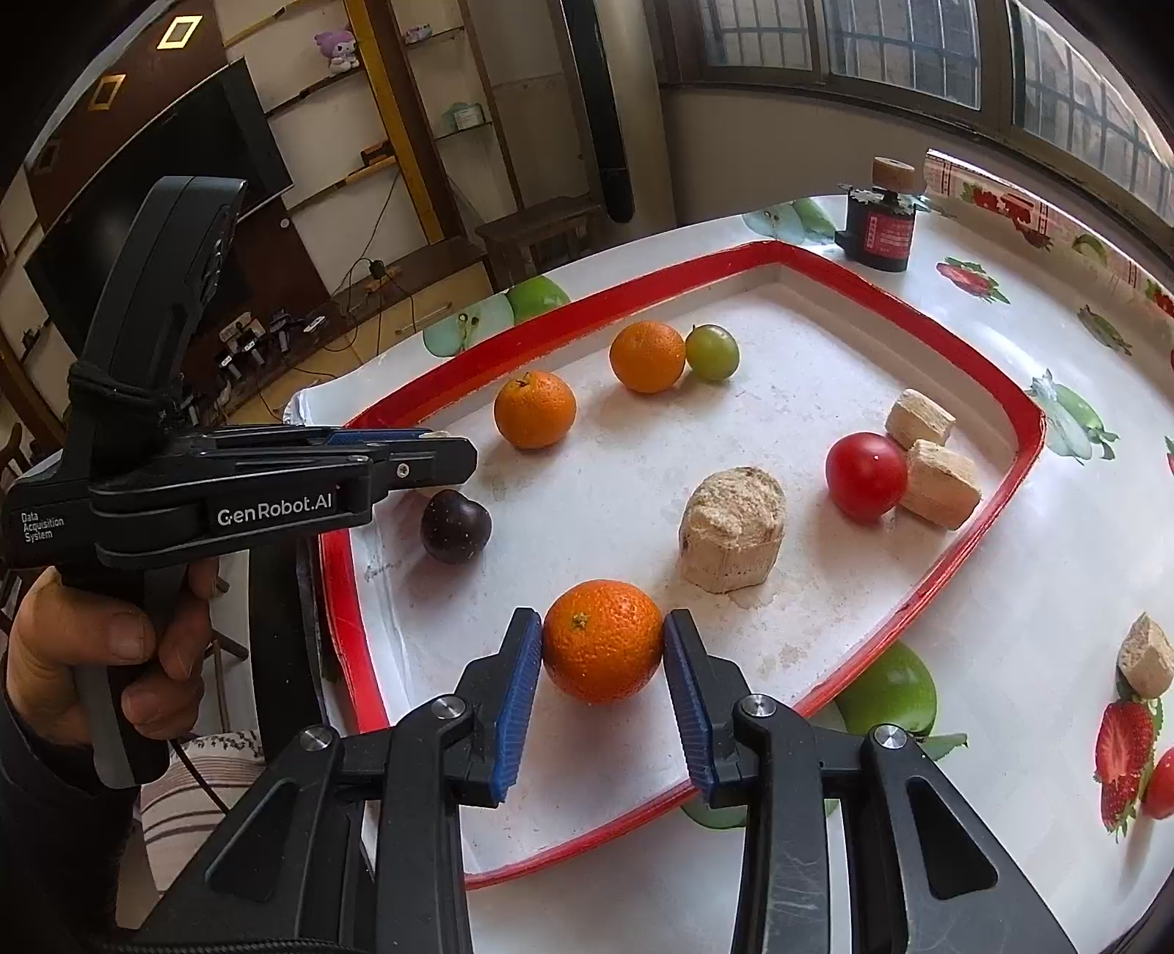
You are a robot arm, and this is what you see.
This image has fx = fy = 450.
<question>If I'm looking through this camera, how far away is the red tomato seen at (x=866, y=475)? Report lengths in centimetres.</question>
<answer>13.7 centimetres</answer>
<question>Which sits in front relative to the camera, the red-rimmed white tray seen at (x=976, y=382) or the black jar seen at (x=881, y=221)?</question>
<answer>The red-rimmed white tray</answer>
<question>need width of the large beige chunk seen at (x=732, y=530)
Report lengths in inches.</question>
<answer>1.3 inches</answer>
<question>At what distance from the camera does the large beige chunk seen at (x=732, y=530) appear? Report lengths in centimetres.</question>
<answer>13.0 centimetres</answer>
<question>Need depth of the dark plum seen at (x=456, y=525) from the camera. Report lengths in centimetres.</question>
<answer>15.7 centimetres</answer>
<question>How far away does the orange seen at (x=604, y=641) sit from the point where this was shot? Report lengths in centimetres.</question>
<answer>11.3 centimetres</answer>
